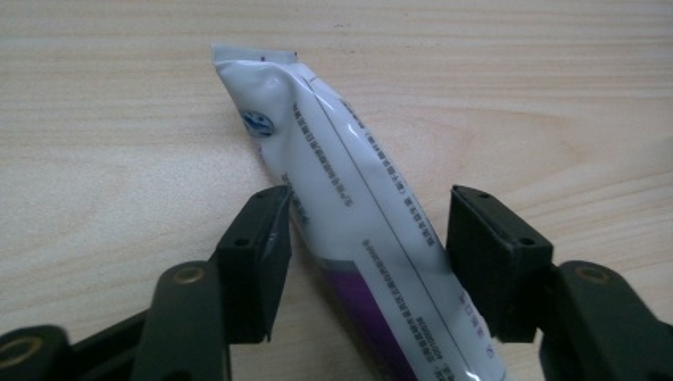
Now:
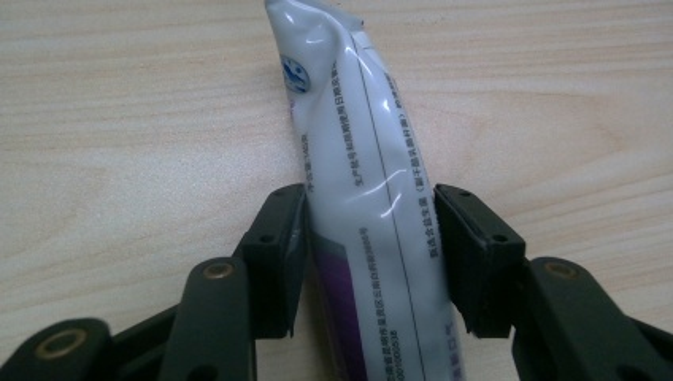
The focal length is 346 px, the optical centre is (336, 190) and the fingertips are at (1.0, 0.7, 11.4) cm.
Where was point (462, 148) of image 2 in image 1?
[455, 157]
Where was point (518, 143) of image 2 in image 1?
[500, 154]
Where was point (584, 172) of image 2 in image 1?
[553, 180]
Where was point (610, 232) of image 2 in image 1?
[575, 231]
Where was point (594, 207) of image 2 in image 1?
[562, 210]
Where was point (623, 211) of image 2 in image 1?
[584, 214]
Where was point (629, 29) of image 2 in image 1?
[583, 63]
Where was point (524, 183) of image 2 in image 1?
[506, 189]
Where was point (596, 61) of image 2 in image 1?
[559, 88]
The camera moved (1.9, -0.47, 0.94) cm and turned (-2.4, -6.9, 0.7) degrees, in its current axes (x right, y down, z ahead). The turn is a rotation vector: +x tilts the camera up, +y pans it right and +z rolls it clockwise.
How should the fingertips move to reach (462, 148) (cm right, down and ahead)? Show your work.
Same point in image 1: (455, 157)
Lens distortion: small
With the camera's turn undone = (455, 157) rotated by (2.4, 6.9, -0.7) degrees = (504, 138)
Parallax in x = 504 - 462 = 42 px
Pixels from centre = 504 - 336 = 168 px
Depth = (focal length * move right - pixels from centre * move ahead) / parallax = (346 * 1.9 - 168 * 0.94) / 42 = (657.4 - 157.92) / 42 = 499.48 / 42 = 11.9 cm
Right of the camera = (x - centre x) * depth / focal length = (462 - 336) * 11.9 / 346 = 4.3 cm
Down from the camera = (y - centre y) * depth / focal length = (148 - 190) * 11.9 / 346 = -1.4 cm
Offset = (right, down, depth) - fingertips = (4.3, -1.4, 11.9) - (1.0, 0.7, 11.4) = (3.3, -2.1, 0.5) cm
If I closed now, would that point be between the fingertips? no
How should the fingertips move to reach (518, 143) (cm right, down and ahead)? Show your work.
Same point in image 1: (500, 154)
Lens distortion: small
With the camera's turn undone = (500, 154) rotated by (2.4, 6.9, -0.7) degrees = (555, 134)
Parallax in x = 555 - 518 = 37 px
Pixels from centre = 555 - 336 = 219 px
Depth = (focal length * move right - pixels from centre * move ahead) / parallax = (346 * 1.9 - 219 * 0.94) / 37 = (657.4 - 205.86) / 37 = 451.54 / 37 = 12.2 cm
Right of the camera = (x - centre x) * depth / focal length = (518 - 336) * 12.2 / 346 = 6.4 cm
Down from the camera = (y - centre y) * depth / focal length = (143 - 190) * 12.2 / 346 = -1.7 cm
Offset = (right, down, depth) - fingertips = (6.4, -1.7, 12.2) - (1.0, 0.7, 11.4) = (5.4, -2.4, 0.8) cm
If I closed now, would that point be between the fingertips? no
